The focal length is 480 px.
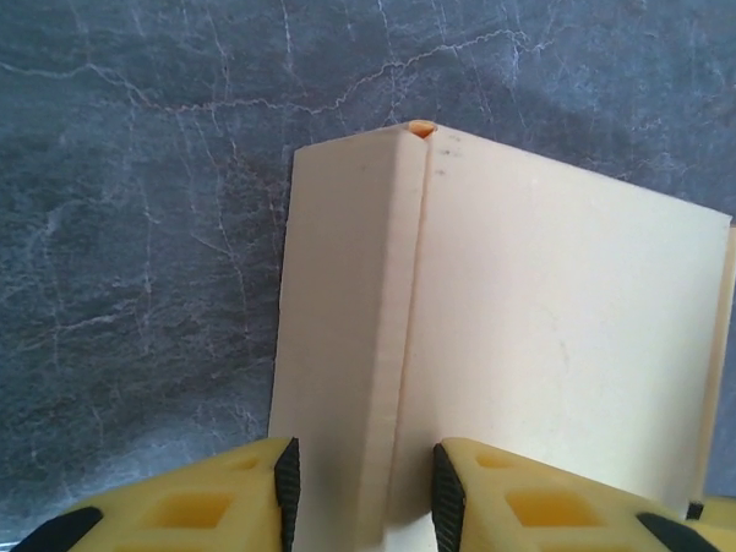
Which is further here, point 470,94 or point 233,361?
point 470,94

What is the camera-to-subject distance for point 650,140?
0.682ft

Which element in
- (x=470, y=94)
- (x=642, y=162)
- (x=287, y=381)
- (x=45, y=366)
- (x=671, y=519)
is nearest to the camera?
(x=671, y=519)

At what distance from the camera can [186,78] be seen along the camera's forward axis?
96 mm

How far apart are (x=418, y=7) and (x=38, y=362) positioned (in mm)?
121

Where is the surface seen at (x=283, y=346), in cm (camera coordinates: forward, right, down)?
(11.0, -1.9, 1.6)

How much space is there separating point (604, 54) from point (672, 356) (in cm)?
11.2

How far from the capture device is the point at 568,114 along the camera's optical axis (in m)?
0.171

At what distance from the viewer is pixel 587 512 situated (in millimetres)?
64

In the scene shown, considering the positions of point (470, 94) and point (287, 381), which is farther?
point (470, 94)

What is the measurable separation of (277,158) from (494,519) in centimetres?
8.4

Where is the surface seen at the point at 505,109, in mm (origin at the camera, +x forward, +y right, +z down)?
(152, 43, -52)

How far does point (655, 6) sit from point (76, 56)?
0.215m

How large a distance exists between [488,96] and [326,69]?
5.7cm

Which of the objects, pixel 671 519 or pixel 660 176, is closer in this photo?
pixel 671 519

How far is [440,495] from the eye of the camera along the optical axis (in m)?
0.085

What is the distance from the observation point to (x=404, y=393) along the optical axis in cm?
8.7

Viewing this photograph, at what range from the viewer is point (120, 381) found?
0.311 ft

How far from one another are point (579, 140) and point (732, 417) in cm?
25.4

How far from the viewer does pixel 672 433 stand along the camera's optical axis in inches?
6.15

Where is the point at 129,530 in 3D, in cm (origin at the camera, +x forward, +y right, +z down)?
(5.8, -2.9, 3.1)

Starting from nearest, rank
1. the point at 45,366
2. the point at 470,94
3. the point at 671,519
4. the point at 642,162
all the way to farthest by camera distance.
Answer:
the point at 671,519 → the point at 45,366 → the point at 470,94 → the point at 642,162

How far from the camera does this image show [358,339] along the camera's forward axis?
8.7 cm
